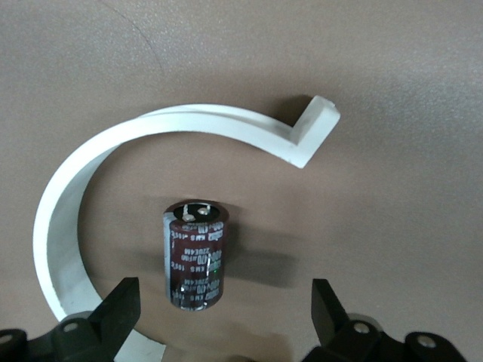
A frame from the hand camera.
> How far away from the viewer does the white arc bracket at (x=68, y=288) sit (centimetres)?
Approximately 15.3 centimetres.
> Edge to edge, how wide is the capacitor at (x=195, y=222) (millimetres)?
Approximately 27 millimetres.
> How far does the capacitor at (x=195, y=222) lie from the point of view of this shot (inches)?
Approximately 5.0 inches.
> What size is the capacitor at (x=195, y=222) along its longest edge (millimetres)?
Approximately 52 millimetres.
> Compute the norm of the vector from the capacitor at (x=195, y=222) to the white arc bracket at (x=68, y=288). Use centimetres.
Approximately 8.5 centimetres.
